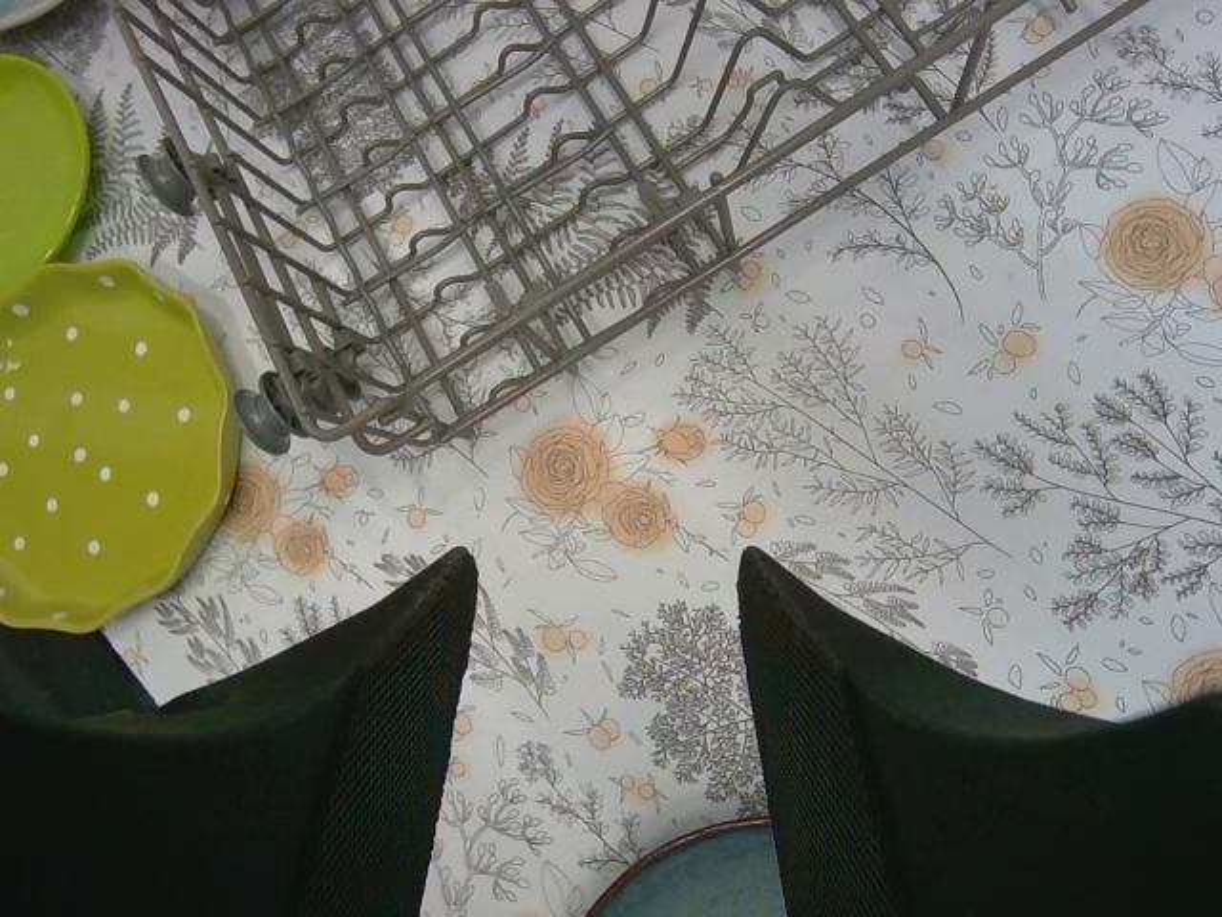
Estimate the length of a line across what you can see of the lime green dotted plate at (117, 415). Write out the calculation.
True size ≈ 18.2 cm
Edges: (119, 262), (119, 612)
Size in the image = 612 − 262 = 350 px
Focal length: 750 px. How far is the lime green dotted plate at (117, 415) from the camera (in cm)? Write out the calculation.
Depth = focal length × true size ÷ size in the image = 750 × 18.2 ÷ 350 = 39.0 cm
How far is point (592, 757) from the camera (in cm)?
33.3
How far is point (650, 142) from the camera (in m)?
0.347
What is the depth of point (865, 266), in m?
0.328
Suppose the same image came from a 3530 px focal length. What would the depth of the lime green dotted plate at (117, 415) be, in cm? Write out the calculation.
Depth = focal length × true size ÷ size in the image = 3530 × 18.2 ÷ 350 = 183.6 cm
